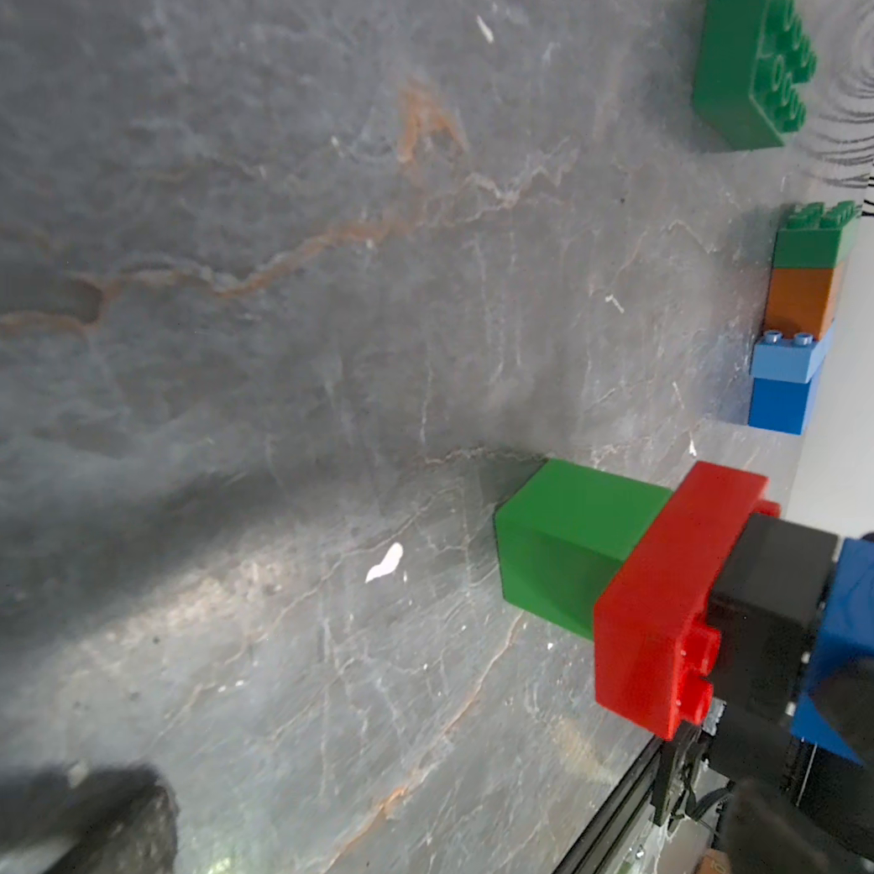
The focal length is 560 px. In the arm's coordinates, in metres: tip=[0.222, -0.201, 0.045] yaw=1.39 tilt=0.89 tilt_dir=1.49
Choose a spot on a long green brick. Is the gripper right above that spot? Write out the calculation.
Long green brick: pixel (818, 228)
Going straight down, the gripper lands at: (306, 703)
Gap right in the image ≈ 0.343 m
Gap up in the image ≈ 0.089 m
Image right, in the arm's axes = (cos(yaw), sin(yaw)) = (cos(1.39), sin(1.39)) = (0.180, 0.984)
Image up, in the arm's axes = (-sin(yaw), cos(yaw)) = (-0.984, 0.180)
Move = gap right · image right + gap up · image up = 0.343 · (0.180, 0.984) + 0.089 · (-0.984, 0.180) = (-0.026, 0.354) m
New position = tip + move = (0.222, -0.201) + (-0.026, 0.354) = (0.196, 0.153) m
Distance to move = √((-0.026)² + 0.354²) = 0.355 m
Lined up (within 0.02 m)? 0.355 ≥ 0.02, so no
